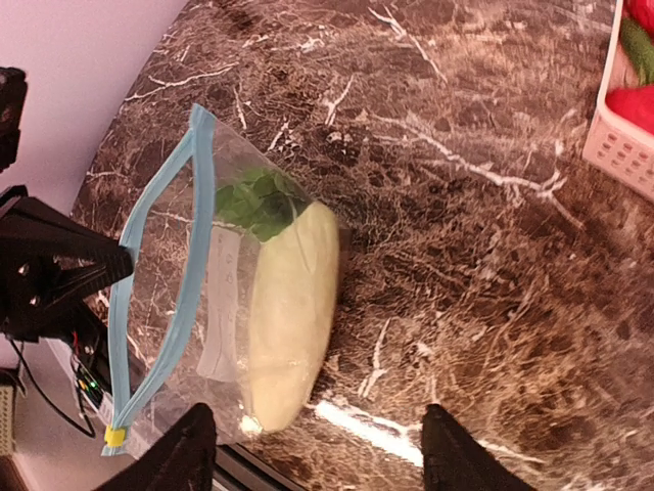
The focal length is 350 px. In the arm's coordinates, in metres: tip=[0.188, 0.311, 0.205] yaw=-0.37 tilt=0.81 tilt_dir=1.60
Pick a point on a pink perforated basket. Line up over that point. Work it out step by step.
Pink perforated basket: pixel (607, 150)
Going straight down, the gripper lands at: (410, 371)
Offset right in the image ≈ 0.188 m
Offset up in the image ≈ 0.154 m
Image right, in the arm's axes = (cos(yaw), sin(yaw)) = (cos(-0.37), sin(-0.37)) = (0.932, -0.362)
Image up, in the arm's axes = (-sin(yaw), cos(yaw)) = (0.362, 0.932)
Move = offset right · image right + offset up · image up = 0.188 · (0.932, -0.362) + 0.154 · (0.362, 0.932) = (0.231, 0.075) m
Target = tip + move = (0.188, 0.311) + (0.231, 0.075) = (0.419, 0.386) m
Distance to move = √(0.231² + 0.075²) = 0.243 m
Already lined up (within 0.02 m)? 0.243 ≥ 0.02, so no
